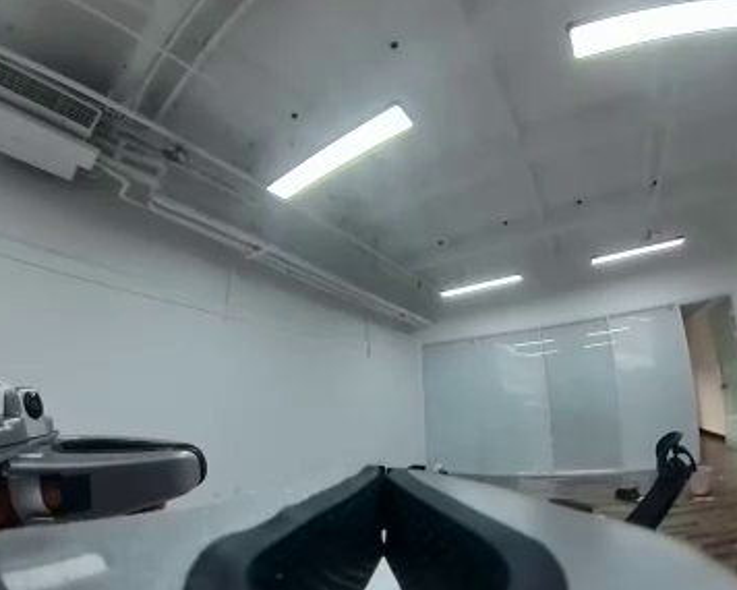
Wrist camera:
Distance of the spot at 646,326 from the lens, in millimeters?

Roughly 3319 mm from the viewpoint.

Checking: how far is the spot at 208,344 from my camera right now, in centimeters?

About 264.8 cm.

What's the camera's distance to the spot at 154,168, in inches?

Somewhere near 81.7 in.

